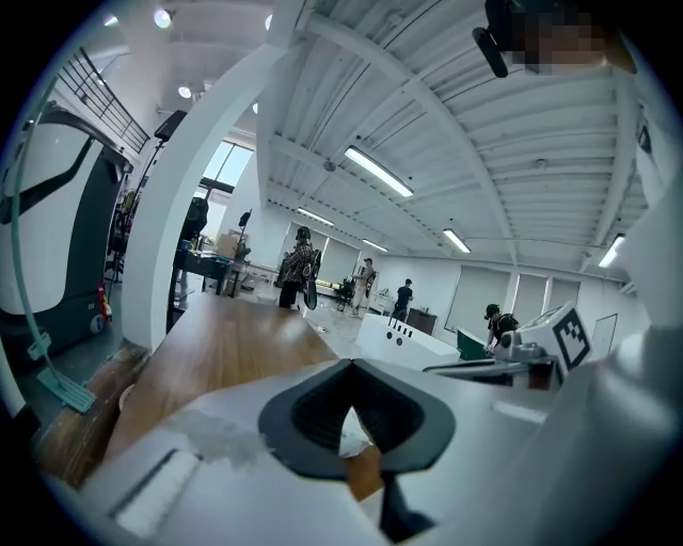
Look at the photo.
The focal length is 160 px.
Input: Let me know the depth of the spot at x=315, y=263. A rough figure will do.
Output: approximately 87 in
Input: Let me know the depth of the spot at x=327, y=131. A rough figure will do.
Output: approximately 71 in
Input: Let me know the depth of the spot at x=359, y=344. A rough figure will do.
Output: approximately 103 in
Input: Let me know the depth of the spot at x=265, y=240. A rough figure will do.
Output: approximately 203 in
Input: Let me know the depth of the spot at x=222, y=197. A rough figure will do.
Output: approximately 184 in
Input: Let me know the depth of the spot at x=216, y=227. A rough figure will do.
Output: approximately 185 in
